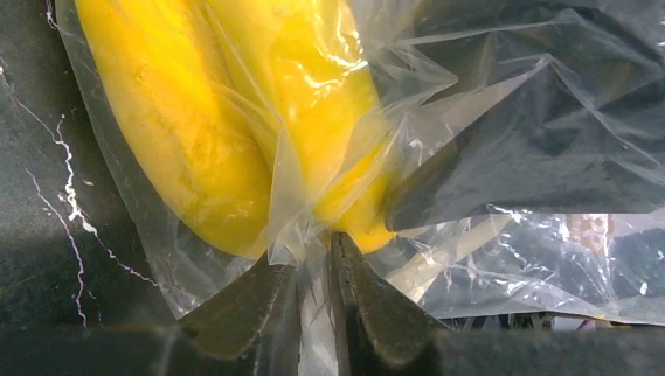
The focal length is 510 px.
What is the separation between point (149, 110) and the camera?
0.127 metres

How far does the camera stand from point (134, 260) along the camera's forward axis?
15.3 cm

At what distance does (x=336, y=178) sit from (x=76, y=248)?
7.5 centimetres

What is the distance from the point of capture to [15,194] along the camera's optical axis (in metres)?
0.126

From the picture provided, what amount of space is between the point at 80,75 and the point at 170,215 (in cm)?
4.6

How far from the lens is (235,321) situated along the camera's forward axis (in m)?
0.074

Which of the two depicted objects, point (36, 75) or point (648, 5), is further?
point (36, 75)

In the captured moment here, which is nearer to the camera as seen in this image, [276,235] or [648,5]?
[648,5]

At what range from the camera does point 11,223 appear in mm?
125

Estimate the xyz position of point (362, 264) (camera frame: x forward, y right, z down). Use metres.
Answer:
(0.104, 0.006, 0.016)

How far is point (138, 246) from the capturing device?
0.154 meters

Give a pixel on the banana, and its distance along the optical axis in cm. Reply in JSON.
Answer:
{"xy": [222, 82], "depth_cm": 12.7}

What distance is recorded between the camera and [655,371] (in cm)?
3.2

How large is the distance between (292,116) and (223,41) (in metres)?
0.025

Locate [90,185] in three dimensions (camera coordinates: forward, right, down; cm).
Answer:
(14.2, -6.9, -0.1)

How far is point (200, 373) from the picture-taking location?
4.6cm

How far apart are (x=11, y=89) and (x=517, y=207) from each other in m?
0.138

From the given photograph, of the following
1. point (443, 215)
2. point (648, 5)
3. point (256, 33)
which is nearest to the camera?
point (648, 5)

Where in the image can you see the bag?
(561, 57)
